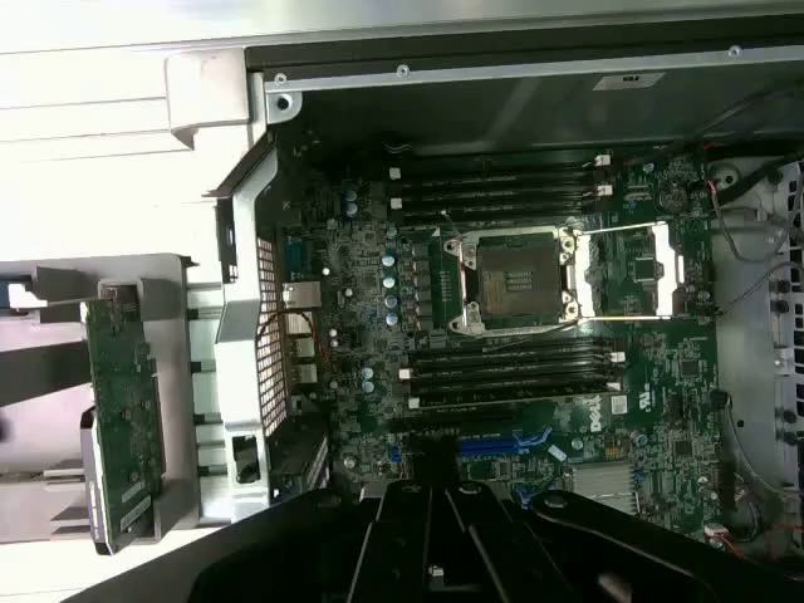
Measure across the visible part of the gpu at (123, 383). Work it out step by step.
Actual size ≈ 16.2 cm
Edges: (115, 288), (138, 536)
Apparent size = √((138 - 115)² + (536 - 288)²) = 249 px
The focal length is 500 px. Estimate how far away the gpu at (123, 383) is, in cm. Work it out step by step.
Depth = focal length · actual size / apparent size = 500 · 16.2 / 249 = 32.5 cm
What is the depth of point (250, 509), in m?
0.20
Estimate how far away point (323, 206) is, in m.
0.35
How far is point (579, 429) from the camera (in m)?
0.36
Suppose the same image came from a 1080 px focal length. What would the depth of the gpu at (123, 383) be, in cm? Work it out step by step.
Depth = focal length · actual size / apparent size = 1080 · 16.2 / 249 = 70.3 cm
